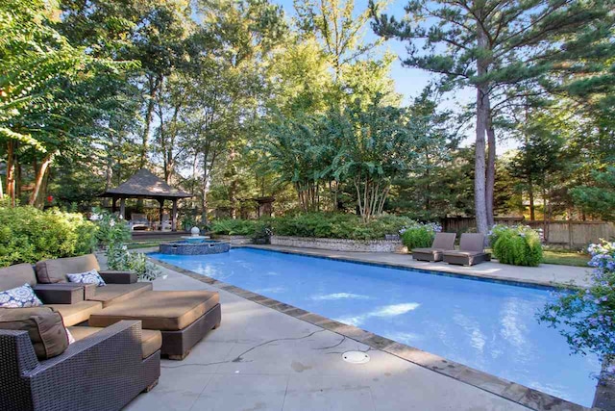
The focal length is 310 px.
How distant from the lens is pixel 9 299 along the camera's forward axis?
2883 mm

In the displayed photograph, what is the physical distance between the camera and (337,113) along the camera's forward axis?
12742 mm

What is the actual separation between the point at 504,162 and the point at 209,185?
19629 millimetres

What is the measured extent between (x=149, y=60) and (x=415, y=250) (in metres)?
16.9

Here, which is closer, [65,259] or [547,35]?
[65,259]

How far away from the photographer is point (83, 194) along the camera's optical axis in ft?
68.4

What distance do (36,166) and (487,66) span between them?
1771 centimetres

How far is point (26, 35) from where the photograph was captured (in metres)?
6.50

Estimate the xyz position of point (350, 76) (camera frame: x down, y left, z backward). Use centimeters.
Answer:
(-740, -246, -1755)

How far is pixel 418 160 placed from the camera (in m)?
12.7

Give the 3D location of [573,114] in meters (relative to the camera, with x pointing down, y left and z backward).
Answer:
(-3.81, -11.10, -12.76)

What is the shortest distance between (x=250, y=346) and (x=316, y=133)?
1111cm

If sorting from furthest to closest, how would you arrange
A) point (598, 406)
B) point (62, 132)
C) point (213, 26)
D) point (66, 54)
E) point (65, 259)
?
1. point (213, 26)
2. point (62, 132)
3. point (66, 54)
4. point (65, 259)
5. point (598, 406)

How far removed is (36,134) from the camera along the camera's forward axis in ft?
30.5

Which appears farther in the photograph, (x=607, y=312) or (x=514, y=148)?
(x=514, y=148)

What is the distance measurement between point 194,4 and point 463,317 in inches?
958

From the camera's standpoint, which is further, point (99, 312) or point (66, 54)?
point (66, 54)

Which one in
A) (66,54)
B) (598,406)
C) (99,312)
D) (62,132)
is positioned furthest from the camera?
(62,132)

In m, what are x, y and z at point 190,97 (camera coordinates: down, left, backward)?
(-7.19, 7.80, -20.39)

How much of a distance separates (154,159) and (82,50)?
17602 millimetres

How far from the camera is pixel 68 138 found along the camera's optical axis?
399 inches

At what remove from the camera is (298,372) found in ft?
8.68

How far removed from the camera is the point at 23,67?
6.55 m
